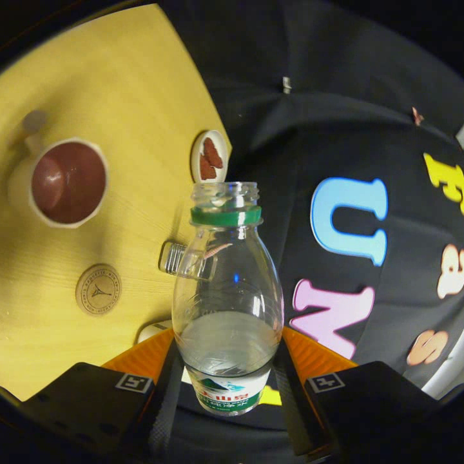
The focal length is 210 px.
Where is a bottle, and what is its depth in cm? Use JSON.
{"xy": [227, 313], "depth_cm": 8.9}
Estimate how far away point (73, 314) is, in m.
0.24
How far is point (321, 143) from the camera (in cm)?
70.3
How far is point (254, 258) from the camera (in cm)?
9.3
